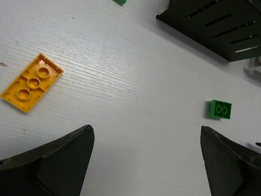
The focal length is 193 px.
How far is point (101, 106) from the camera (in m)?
0.276
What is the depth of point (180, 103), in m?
0.343
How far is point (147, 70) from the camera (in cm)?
30.9
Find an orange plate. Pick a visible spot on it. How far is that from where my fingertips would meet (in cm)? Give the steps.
Where the fingertips would meet: at (146, 130), depth ≈ 14.9 cm
Orange plate: at (31, 81), depth ≈ 21.9 cm
Ahead = object depth − fingertip depth = 21.9 − 14.9 = 7.0 cm
Right of the fingertips ≈ -13.4 cm
Down from the fingertips ≈ -4.7 cm
Distance = √(ahead² + right² + down²) = √(7.0² + (-13.4)² + (-4.7)²) = 15.8 cm
